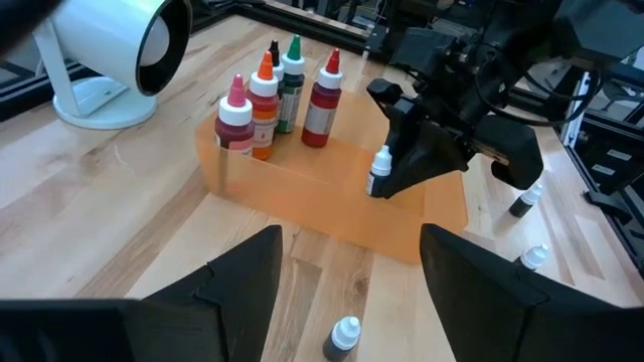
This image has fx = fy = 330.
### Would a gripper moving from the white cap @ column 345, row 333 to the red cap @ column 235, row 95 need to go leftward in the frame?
yes

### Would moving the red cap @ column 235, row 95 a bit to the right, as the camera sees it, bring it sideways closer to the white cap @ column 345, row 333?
yes

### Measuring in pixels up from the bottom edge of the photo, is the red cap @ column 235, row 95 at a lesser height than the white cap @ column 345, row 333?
no

